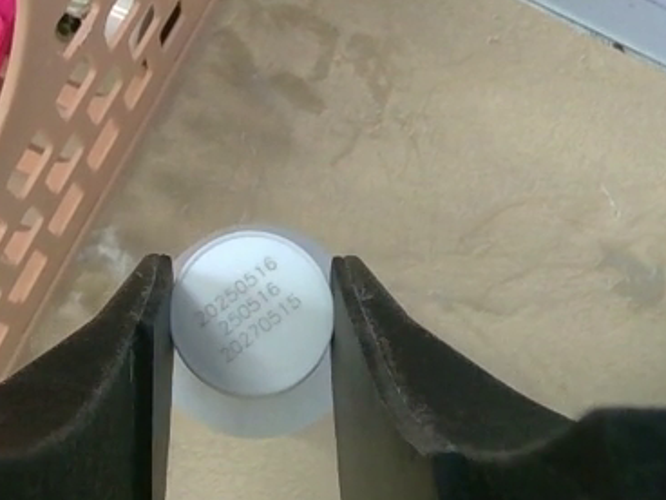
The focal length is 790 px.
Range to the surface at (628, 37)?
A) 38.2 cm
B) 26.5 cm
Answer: B
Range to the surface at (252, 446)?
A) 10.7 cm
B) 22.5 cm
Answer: B
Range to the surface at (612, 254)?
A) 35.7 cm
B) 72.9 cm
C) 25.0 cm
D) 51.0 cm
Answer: C
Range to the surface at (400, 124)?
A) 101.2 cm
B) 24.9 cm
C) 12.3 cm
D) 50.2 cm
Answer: B
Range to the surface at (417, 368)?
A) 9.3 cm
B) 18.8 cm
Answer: A
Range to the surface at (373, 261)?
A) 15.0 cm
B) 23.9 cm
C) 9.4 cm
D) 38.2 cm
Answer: B
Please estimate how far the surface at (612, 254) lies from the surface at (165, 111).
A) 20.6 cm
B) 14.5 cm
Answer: B
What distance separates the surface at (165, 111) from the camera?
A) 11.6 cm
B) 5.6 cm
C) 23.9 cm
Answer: C
